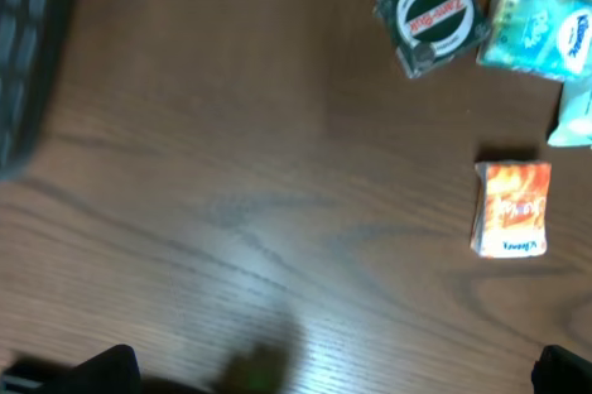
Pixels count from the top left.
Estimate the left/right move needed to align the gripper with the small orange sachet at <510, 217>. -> Roughly 0.134 m to the right for the small orange sachet at <510, 217>.
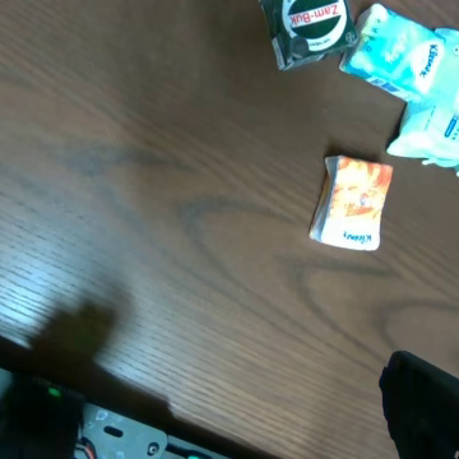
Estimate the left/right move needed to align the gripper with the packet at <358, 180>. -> Roughly 0.145 m to the right for the packet at <358, 180>.
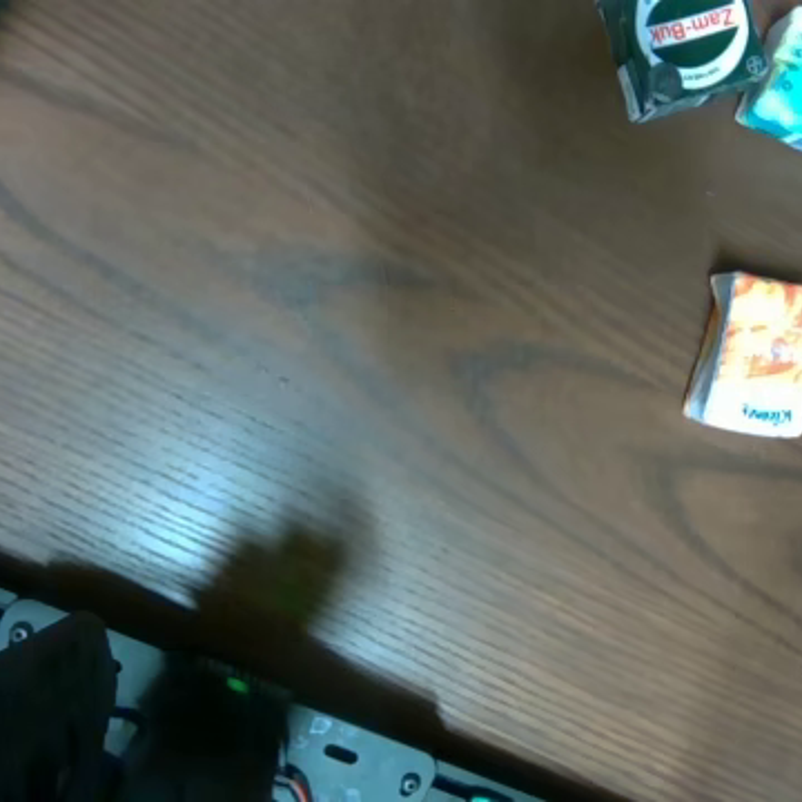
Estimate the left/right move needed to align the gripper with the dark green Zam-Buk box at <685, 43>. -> Roughly 0.105 m to the right for the dark green Zam-Buk box at <685, 43>.
